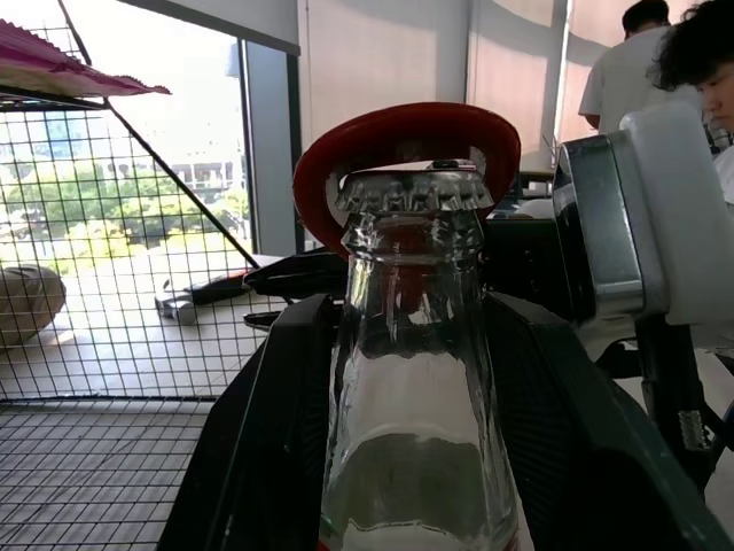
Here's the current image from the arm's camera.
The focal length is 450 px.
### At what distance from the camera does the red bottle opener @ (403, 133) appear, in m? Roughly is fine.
0.08

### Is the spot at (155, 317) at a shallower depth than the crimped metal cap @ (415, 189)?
Nope

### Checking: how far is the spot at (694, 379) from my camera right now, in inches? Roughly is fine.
4

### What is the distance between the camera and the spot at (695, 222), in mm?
91

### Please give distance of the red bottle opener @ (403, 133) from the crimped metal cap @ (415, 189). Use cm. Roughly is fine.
1

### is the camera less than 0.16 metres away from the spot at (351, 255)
Yep

